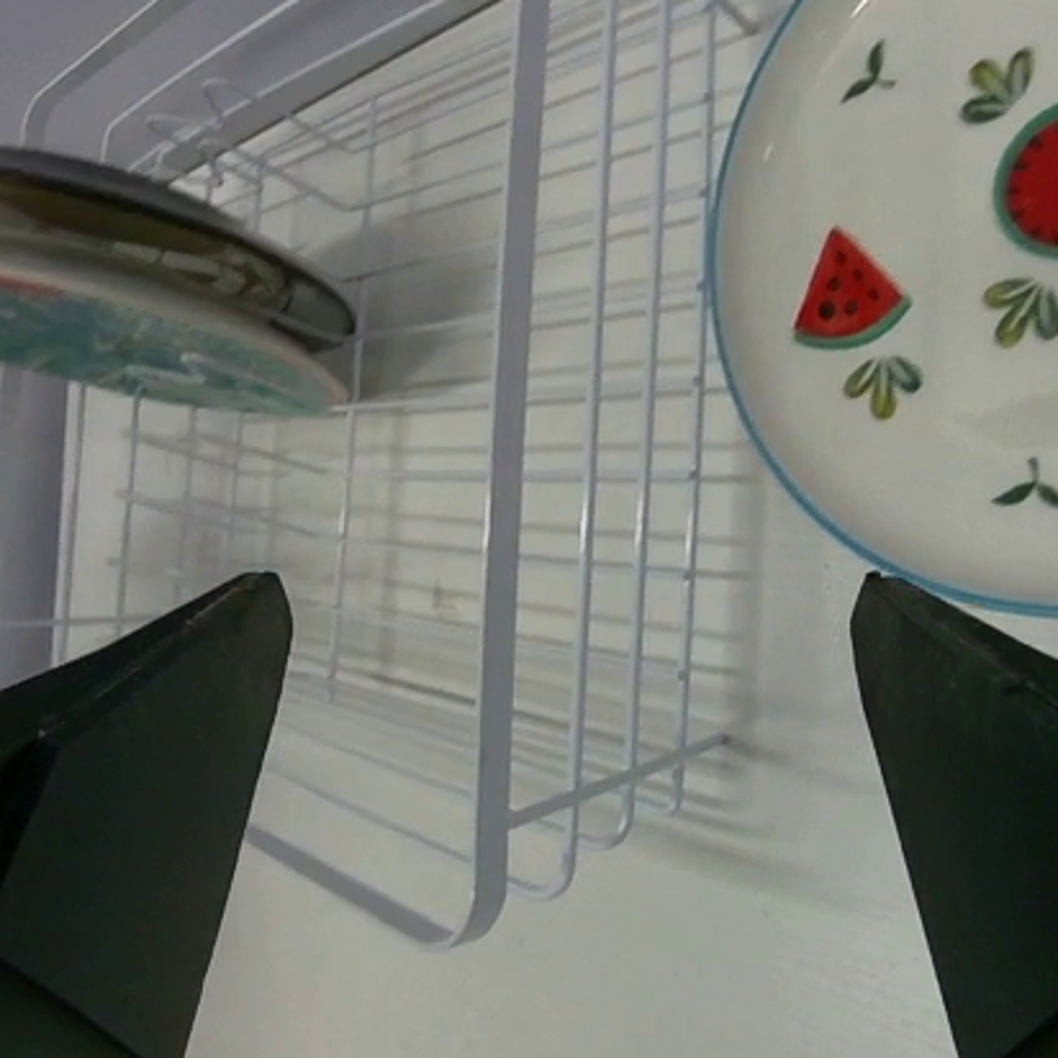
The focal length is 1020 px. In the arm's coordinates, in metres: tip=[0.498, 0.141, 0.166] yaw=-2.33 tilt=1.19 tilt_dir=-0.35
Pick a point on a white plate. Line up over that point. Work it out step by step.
White plate: at (1015, 427)
Where the gripper would land: (1002, 605)
Offset right in the image ≈ 0.008 m
Offset up in the image ≈ 0.045 m
Image right, in the arm's axes = (cos(yaw), sin(yaw)) = (cos(-2.33), sin(-2.33)) = (-0.688, -0.725)
Image up, in the arm's axes = (-sin(yaw), cos(yaw)) = (0.725, -0.688)
Move = offset right * image right + offset up * image up = 0.008 * (-0.688, -0.725) + 0.045 * (0.725, -0.688) = (0.027, -0.037) m
New position = tip + move = (0.498, 0.141) + (0.027, -0.037) = (0.525, 0.104) m
Length of the move = sqrt(0.027^2 + (-0.037)^2) = 0.046 m
Lined up already (within 0.02 m)? 0.046 >= 0.02, so no
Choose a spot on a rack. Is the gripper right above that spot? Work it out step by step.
Rack: at (502, 537)
Where the gripper would land: (1002, 605)
Offset right in the image ≈ -0.070 m
Offset up in the image ≈ 0.016 m
Image right, in the arm's axes = (cos(yaw), sin(yaw)) = (cos(-2.33), sin(-2.33)) = (-0.688, -0.725)
Image up, in the arm's axes = (-sin(yaw), cos(yaw)) = (0.725, -0.688)
Move = offset right * image right + offset up * image up = -0.070 * (-0.688, -0.725) + 0.016 * (0.725, -0.688) = (0.060, 0.040) m
New position = tip + move = (0.498, 0.141) + (0.060, 0.040) = (0.558, 0.181) m
Length of the move = sqrt(0.060^2 + 0.040^2) = 0.072 m
Lined up (within 0.02 m)? 0.072 >= 0.02, so no
